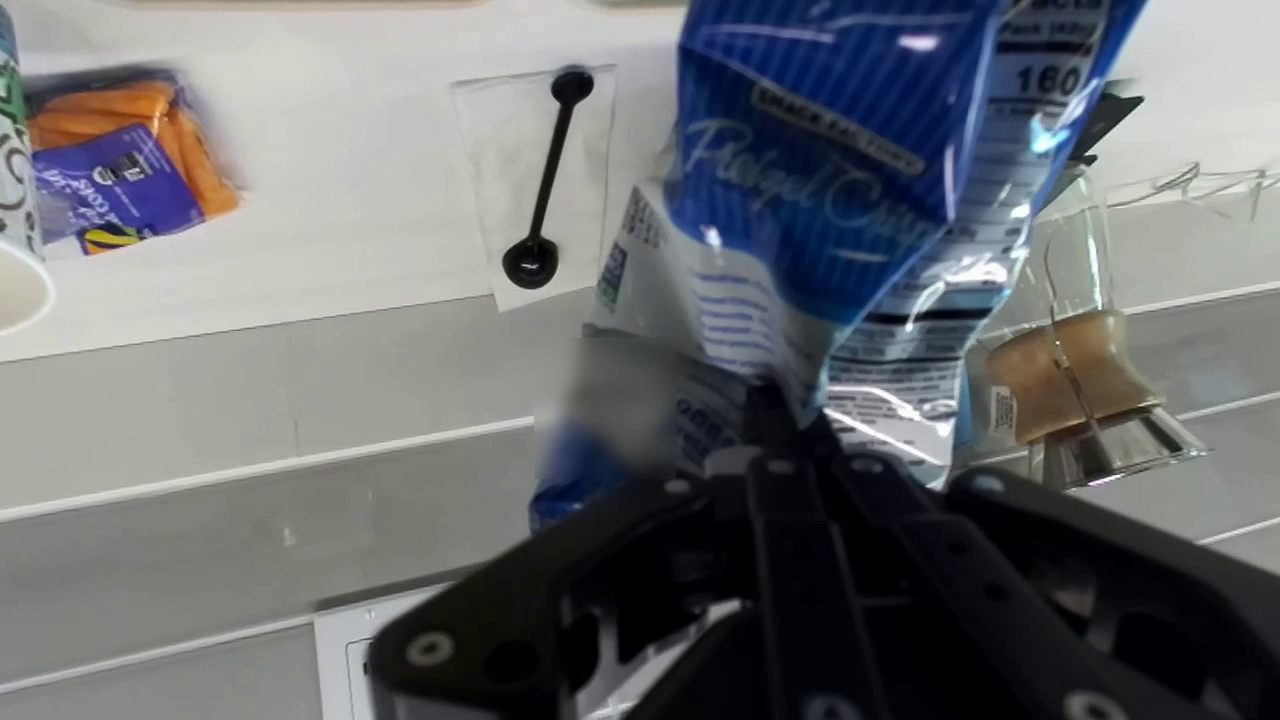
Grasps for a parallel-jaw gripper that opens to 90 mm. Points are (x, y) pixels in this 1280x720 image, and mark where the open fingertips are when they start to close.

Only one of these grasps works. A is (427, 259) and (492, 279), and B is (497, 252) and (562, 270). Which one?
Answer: B

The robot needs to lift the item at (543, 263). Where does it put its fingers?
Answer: [[489, 269], [569, 254]]

